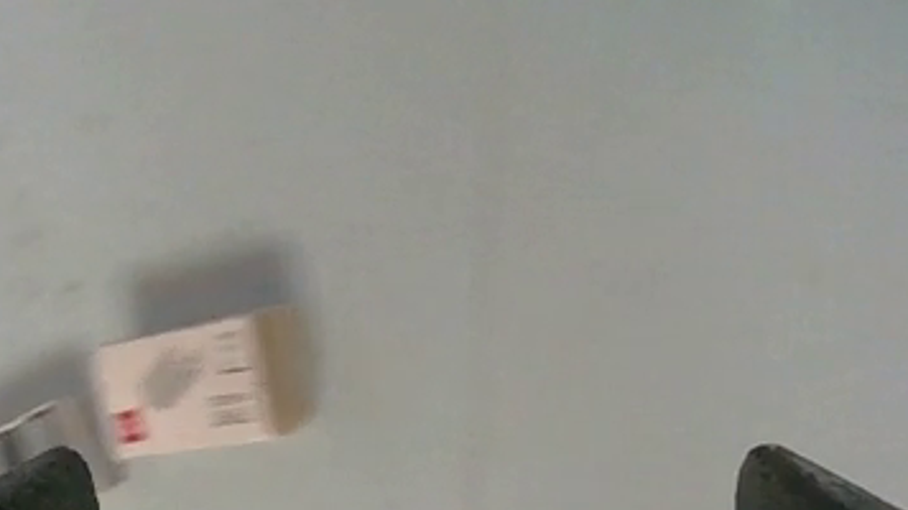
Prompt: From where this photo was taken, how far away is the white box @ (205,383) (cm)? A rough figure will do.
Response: About 27cm.

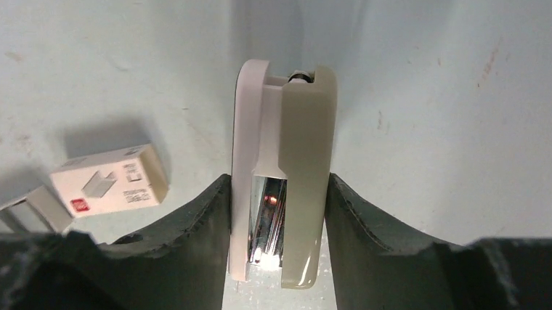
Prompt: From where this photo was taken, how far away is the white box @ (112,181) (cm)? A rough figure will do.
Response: About 16cm.

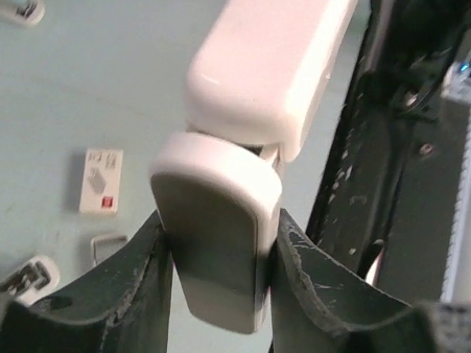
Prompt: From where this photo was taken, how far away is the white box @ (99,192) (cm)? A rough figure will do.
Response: About 37cm.

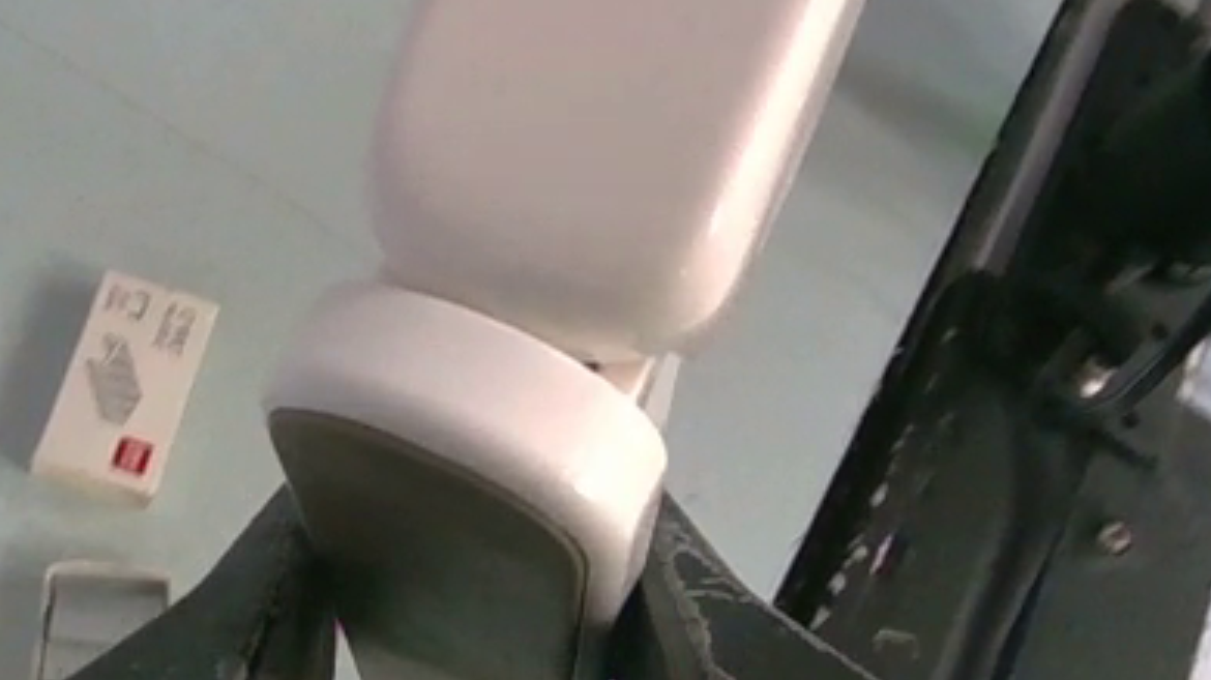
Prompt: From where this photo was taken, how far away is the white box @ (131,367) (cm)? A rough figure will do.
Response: About 34cm.

